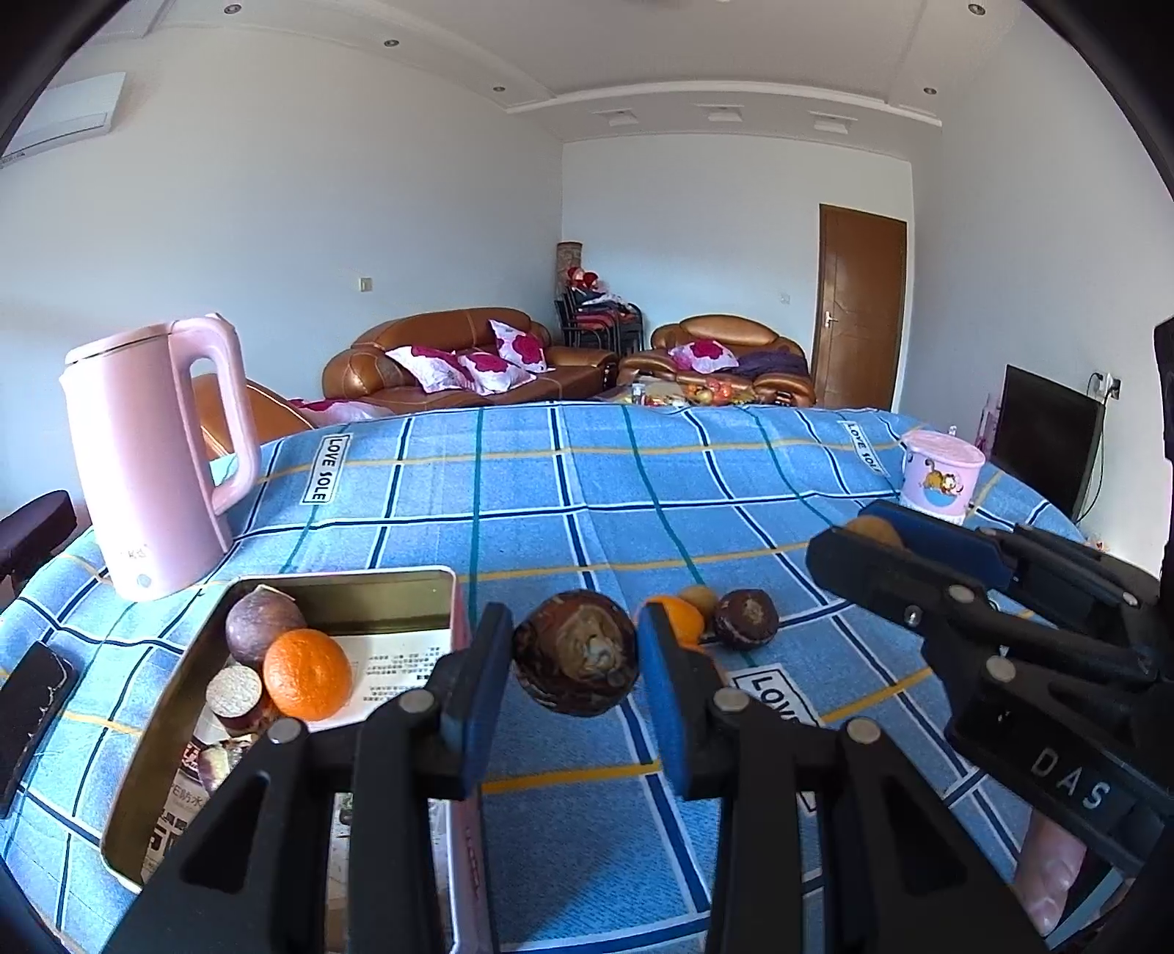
<question>I'm curious how wide the dark brown fruit at column 577, row 643 is. No need to be exact. Tell me briefly.</question>
<answer>I'd say 0.03 metres.</answer>
<question>Which is at less depth: the dark brown fruit at column 577, row 643 or the blue checked cloth at column 536, row 501? Tell me briefly.</question>
<answer>That would be the dark brown fruit.</answer>
